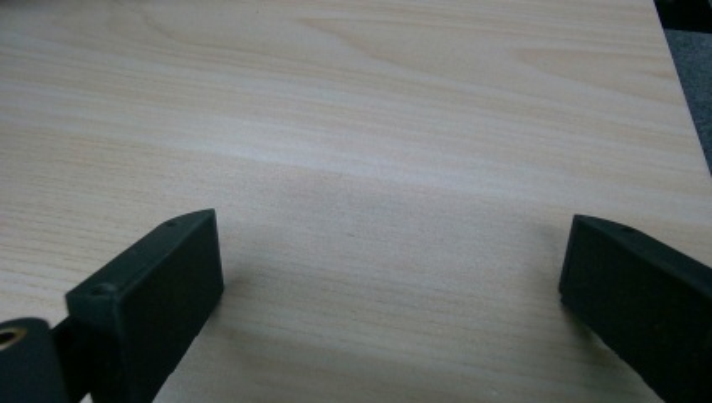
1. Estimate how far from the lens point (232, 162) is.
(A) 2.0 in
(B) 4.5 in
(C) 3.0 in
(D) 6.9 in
(C) 3.0 in
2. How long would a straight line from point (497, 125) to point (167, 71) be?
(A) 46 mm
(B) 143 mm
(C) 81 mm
(C) 81 mm
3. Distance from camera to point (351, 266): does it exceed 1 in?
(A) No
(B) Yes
(B) Yes
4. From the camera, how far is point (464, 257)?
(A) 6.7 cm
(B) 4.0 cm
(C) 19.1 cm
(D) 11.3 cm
(A) 6.7 cm
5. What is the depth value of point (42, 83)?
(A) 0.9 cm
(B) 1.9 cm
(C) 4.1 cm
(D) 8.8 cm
(D) 8.8 cm
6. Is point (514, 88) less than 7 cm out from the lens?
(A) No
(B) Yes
(A) No
